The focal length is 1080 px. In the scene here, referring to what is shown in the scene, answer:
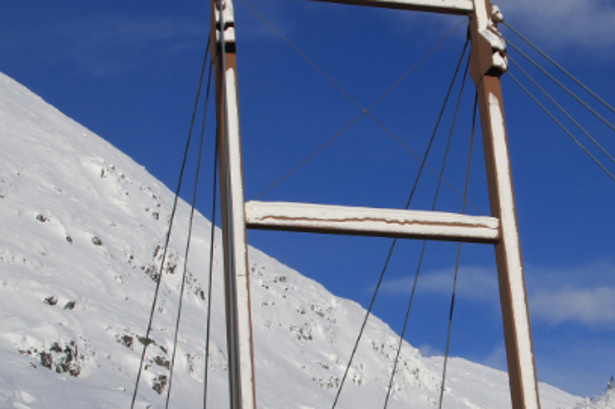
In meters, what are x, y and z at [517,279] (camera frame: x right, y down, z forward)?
(4.04, 1.44, 20.48)

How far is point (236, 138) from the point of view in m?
20.7

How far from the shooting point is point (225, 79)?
21176mm

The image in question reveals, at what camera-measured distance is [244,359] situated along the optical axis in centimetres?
1817

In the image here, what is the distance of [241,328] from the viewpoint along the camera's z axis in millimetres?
18600

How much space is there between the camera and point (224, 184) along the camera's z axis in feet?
67.5

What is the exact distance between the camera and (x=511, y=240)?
20.8 m

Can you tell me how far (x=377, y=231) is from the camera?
20.6 meters

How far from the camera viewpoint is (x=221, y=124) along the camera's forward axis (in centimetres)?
2109

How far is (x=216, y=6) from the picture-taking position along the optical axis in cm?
2206

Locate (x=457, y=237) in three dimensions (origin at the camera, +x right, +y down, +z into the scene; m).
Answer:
(2.92, 0.64, 20.93)

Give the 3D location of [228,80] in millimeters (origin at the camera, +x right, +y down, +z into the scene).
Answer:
(-1427, -2323, 21165)
